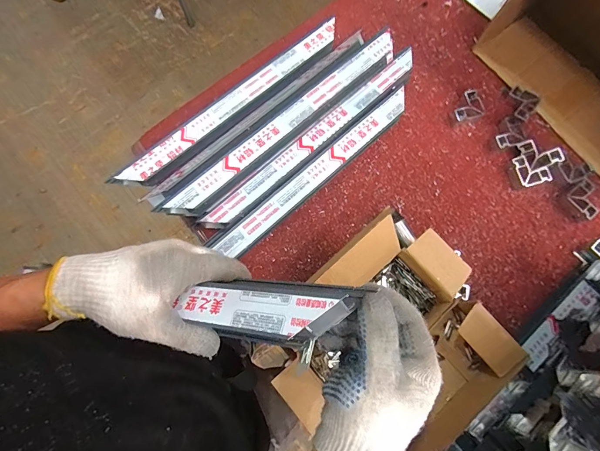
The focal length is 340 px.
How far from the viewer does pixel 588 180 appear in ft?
1.708

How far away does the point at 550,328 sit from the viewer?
481 millimetres

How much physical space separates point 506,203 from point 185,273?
50.0cm

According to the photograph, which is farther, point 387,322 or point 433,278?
point 433,278

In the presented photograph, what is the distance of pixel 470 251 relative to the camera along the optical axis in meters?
0.533

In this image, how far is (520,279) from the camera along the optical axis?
520mm

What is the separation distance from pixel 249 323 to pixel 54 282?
0.528ft

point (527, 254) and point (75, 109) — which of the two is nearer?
point (527, 254)

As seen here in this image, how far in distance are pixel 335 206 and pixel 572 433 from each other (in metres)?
0.375

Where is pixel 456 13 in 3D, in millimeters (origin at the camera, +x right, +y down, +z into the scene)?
(278, -376, 603)

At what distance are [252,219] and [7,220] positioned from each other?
1.402 meters

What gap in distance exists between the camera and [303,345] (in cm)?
27.7

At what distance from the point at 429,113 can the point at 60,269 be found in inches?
22.02

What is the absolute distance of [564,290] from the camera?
0.501m

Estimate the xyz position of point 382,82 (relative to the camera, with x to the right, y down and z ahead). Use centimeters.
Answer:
(13.4, -23.0, 54.7)

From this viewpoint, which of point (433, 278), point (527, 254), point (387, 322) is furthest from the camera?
point (527, 254)

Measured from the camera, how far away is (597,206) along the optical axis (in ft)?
1.744

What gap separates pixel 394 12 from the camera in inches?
23.84

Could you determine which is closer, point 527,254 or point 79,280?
point 79,280

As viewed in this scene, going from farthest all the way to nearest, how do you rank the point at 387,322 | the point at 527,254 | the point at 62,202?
1. the point at 62,202
2. the point at 527,254
3. the point at 387,322

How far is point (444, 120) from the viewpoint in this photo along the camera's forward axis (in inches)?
22.51

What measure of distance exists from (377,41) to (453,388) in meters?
0.534

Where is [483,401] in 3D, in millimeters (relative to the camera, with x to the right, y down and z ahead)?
(242, 231, 447)
